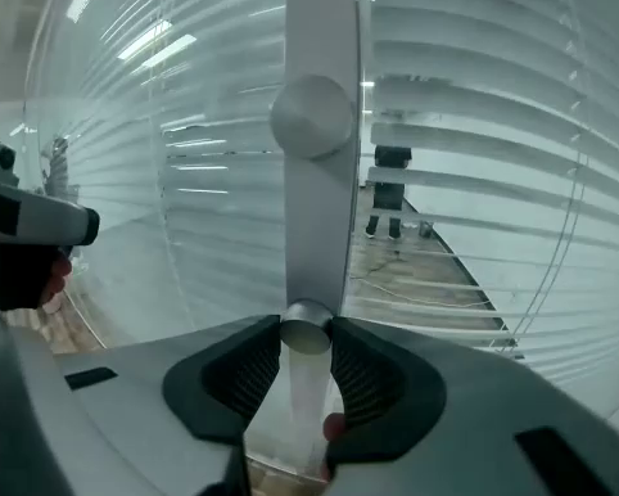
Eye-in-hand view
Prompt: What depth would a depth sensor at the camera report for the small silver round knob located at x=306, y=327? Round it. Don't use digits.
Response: Eleven centimetres.

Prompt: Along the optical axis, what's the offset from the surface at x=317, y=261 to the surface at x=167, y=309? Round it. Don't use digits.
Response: Thirteen centimetres.

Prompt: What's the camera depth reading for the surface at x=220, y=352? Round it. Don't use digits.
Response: Seven centimetres.

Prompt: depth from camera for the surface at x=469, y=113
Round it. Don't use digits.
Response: Seven centimetres.

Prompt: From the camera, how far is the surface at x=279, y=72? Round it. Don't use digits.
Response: Nine centimetres.

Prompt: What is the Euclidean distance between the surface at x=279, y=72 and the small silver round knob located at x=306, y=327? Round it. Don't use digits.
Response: Sixteen centimetres.

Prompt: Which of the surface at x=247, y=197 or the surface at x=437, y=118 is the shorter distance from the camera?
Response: The surface at x=437, y=118.

